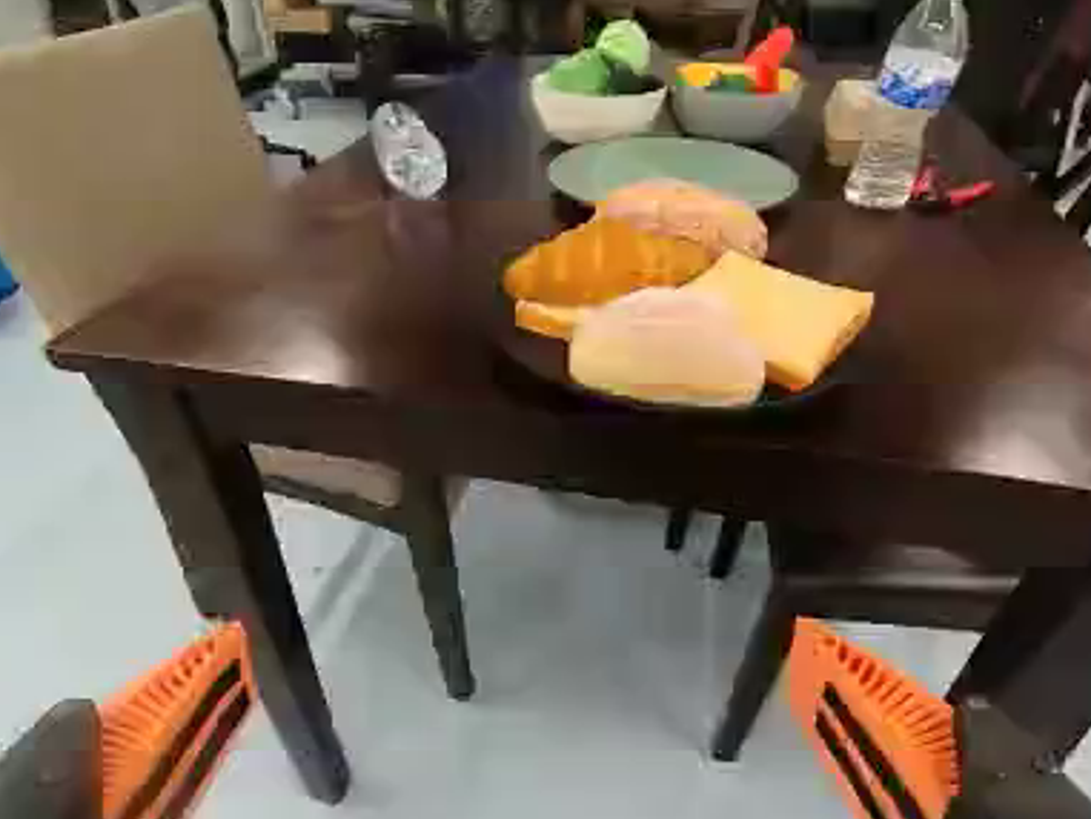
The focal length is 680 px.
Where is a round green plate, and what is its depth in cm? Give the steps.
Location: (602, 167)
Edge pixels: (551, 168), (797, 177)
Apparent size = √((797 − 551)² + (177 − 168)²) = 246 px
True size ≈ 25.3 cm
Distance from the camera = focal length × true size / apparent size = 680 × 25.3 / 246 = 69.9 cm
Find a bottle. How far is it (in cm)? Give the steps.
Location: (929, 52)
Edge pixels: (880, 76), (944, 102)
Apparent size = √((944 − 880)² + (102 − 76)²) = 69 px
True size ≈ 6.1 cm
Distance from the camera = focal length × true size / apparent size = 680 × 6.1 / 69 = 60.1 cm
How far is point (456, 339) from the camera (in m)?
0.471
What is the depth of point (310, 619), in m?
1.149
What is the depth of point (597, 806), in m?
0.907
